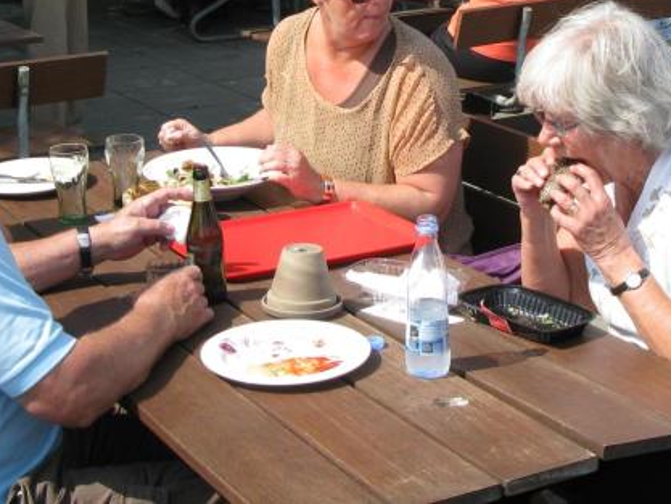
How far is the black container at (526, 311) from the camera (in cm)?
288.9
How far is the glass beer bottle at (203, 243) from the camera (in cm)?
301.4
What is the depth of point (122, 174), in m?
3.695
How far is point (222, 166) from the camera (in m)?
3.963
